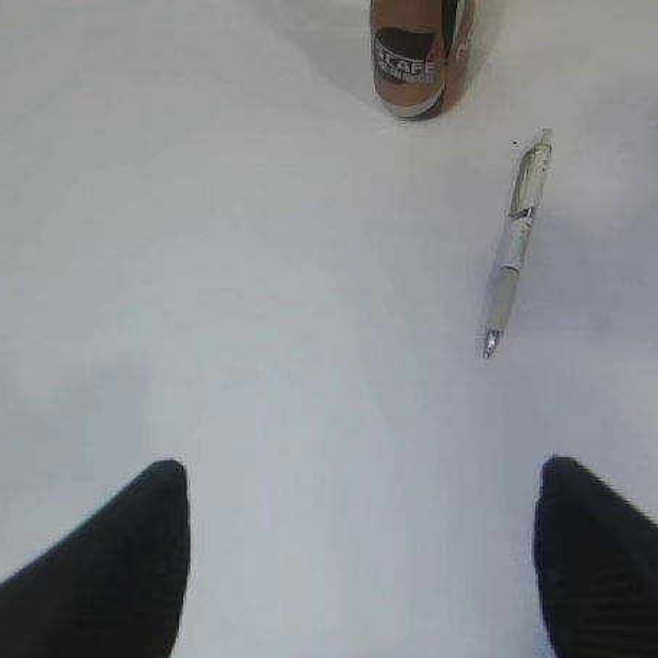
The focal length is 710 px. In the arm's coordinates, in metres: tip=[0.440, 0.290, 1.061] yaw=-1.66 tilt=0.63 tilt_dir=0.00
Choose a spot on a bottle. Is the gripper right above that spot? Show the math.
Bottle: at (420, 36)
Where the gripper would land: (385, 513)
Offset right in the image ≈ 0.020 m
Offset up in the image ≈ 0.241 m
Image right, in the arm's axes = (cos(yaw), sin(yaw)) = (cos(-1.66), sin(-1.66)) = (-0.089, -0.996)
Image up, in the arm's axes = (-sin(yaw), cos(yaw)) = (0.996, -0.089)
Move = offset right × image right + offset up × image up = 0.020 × (-0.089, -0.996) + 0.241 × (0.996, -0.089) = (0.238, -0.041) m
Target = tip + move = (0.440, 0.290) + (0.238, -0.041) = (0.678, 0.249) m
Length of the move = √(0.238² + (-0.041)²) = 0.242 m
Lined up (within 0.02 m)? 0.242 ≥ 0.02, so no
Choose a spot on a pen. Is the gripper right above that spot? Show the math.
Pen: at (536, 162)
Where the gripper would land: (385, 513)
Offset right in the image ≈ 0.091 m
Offset up in the image ≈ 0.206 m
Image right, in the arm's axes = (cos(yaw), sin(yaw)) = (cos(-1.66), sin(-1.66)) = (-0.089, -0.996)
Image up, in the arm's axes = (-sin(yaw), cos(yaw)) = (0.996, -0.089)
Move = offset right × image right + offset up × image up = 0.091 × (-0.089, -0.996) + 0.206 × (0.996, -0.089) = (0.197, -0.109) m
Target = tip + move = (0.440, 0.290) + (0.197, -0.109) = (0.637, 0.181) m
Length of the move = √(0.197² + (-0.109)²) = 0.225 m
Lined up (within 0.02 m)? 0.225 ≥ 0.02, so no
